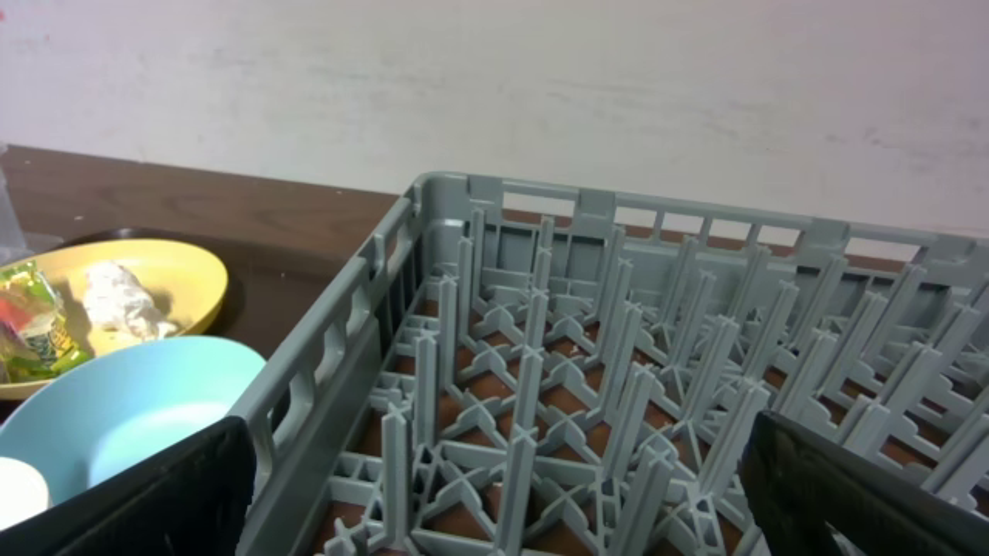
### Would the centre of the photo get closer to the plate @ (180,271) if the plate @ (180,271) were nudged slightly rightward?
yes

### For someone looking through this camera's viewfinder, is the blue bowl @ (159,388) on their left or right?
left

